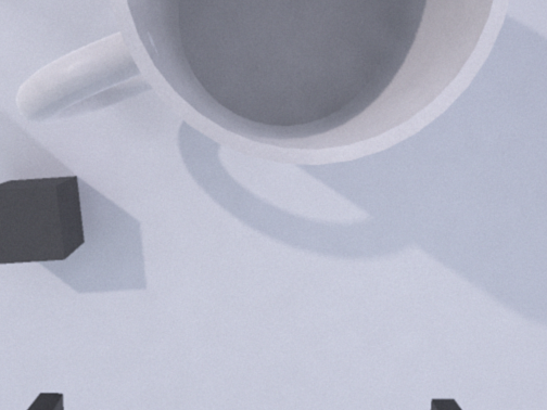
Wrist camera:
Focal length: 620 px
Input: Can you tell how far the block located at <33, 219> is from the camera?
Output: ~19.3 centimeters
Input: Can you tell how far the spot at pixel <170, 258> is from the camera?
Output: ~22.1 centimeters
Input: Can you tell how far the spot at pixel <460, 102> is from the camera?
Output: ~21.5 centimeters
Input: Can you tell how far the mug located at <290, 35> is from the camera?
Output: ~20.5 centimeters
Input: Can you tell how far the spot at pixel <389, 230> is from the camera?
Output: ~22.2 centimeters
